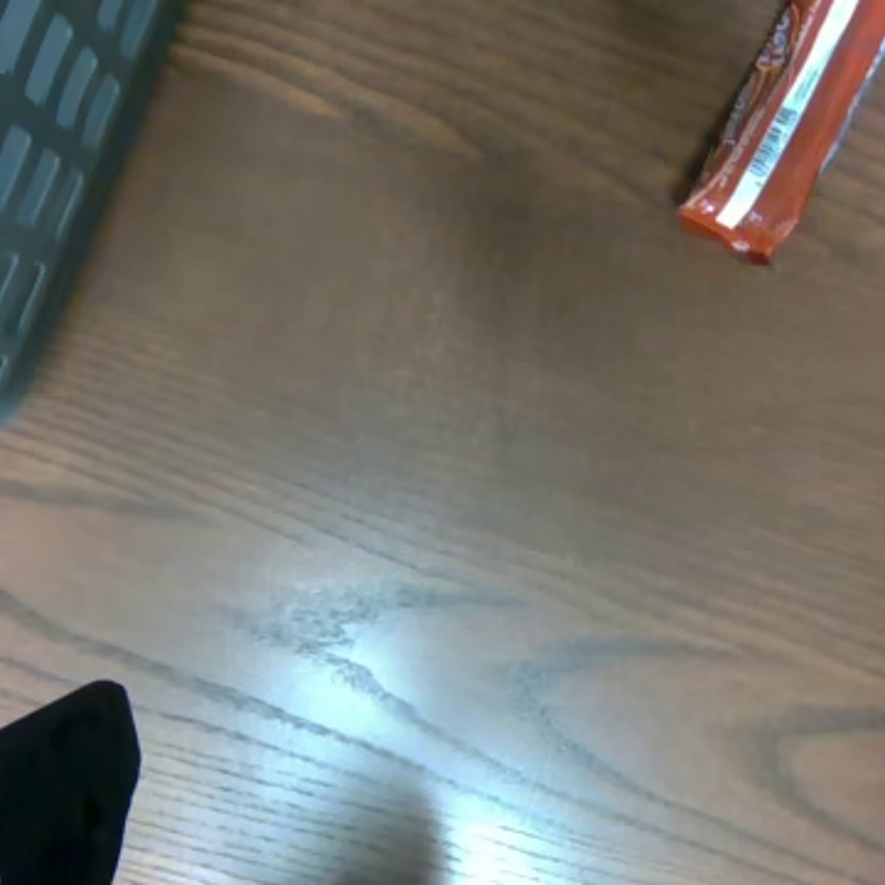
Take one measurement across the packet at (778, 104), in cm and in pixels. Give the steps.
Actual size ≈ 4.7 cm
Endpoints: (742, 86), (838, 136)
Size in the image = √((838 - 742)² + (136 - 86)²) = 108 px
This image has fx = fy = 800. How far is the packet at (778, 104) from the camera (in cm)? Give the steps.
Depth = focal length · actual size / size in the image = 800 · 4.7 / 108 = 34.8 cm
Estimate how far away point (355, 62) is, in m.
0.344
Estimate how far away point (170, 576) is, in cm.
34.4
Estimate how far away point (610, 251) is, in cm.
35.2
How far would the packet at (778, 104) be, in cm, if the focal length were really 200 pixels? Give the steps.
Depth = focal length · actual size / size in the image = 200 · 4.7 / 108 = 8.7 cm
